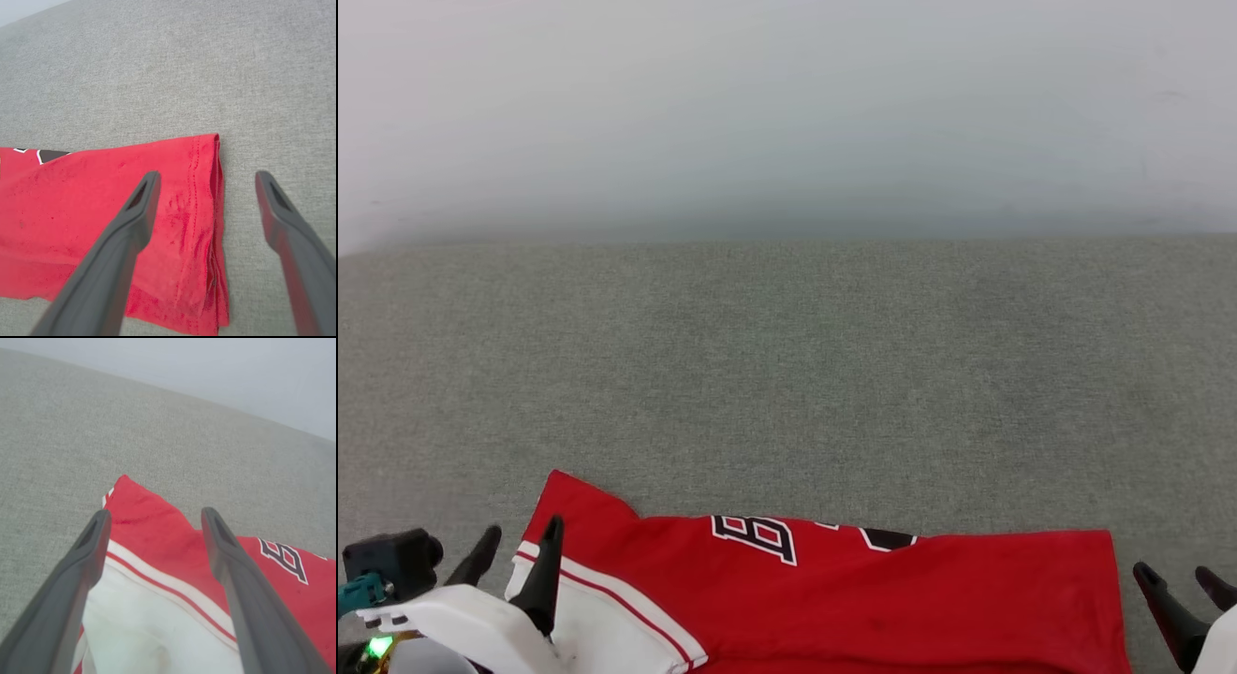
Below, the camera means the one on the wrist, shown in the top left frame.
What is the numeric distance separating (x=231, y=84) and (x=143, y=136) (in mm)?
90

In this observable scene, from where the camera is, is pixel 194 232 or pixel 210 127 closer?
pixel 194 232

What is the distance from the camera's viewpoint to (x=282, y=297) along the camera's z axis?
0.467ft

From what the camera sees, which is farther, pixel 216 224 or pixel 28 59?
pixel 28 59

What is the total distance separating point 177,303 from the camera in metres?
0.149

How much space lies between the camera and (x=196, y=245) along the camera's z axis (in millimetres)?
151

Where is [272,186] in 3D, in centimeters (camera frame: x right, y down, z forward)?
(4.0, 0.7, 8.9)

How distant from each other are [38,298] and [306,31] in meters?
0.332

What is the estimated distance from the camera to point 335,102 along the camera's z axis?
16.5 cm

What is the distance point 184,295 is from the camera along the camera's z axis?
14.7 centimetres

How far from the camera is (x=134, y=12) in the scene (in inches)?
12.53

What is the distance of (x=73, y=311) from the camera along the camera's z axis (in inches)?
2.35

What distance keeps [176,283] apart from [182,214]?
0.043m

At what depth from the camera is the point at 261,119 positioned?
0.182 m

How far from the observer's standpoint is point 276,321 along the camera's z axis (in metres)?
0.139

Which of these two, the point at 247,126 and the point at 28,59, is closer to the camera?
the point at 247,126

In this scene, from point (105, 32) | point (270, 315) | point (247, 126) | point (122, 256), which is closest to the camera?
point (122, 256)

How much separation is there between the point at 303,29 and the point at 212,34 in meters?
0.088

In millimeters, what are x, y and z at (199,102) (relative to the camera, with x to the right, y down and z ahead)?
(28, -57, 209)

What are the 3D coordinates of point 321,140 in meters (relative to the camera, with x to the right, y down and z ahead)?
(0.111, -0.020, 0.160)

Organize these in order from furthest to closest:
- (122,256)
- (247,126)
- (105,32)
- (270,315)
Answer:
(105,32), (247,126), (270,315), (122,256)

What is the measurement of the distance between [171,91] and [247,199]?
0.124 m

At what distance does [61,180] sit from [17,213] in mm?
52
